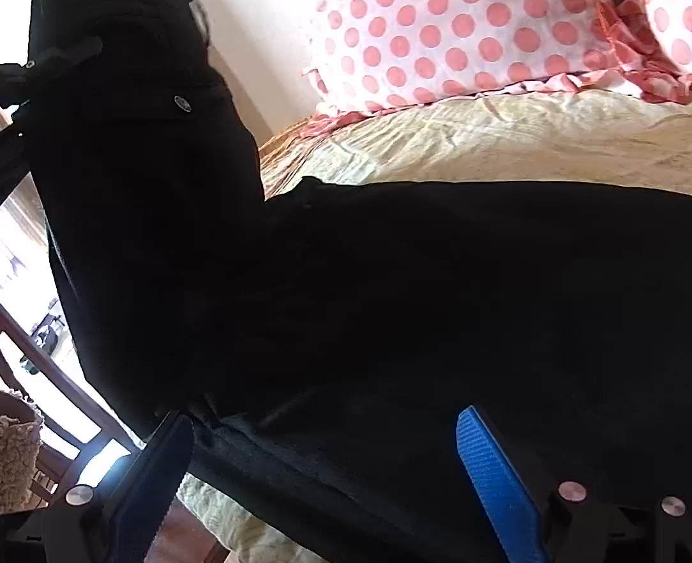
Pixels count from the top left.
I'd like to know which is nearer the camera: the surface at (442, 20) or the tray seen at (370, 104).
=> I'd need a view that shows the tray, and this one doesn't.
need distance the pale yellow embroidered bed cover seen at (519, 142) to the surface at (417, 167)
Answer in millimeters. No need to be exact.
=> about 90mm
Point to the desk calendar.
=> There isn't a desk calendar in this view.
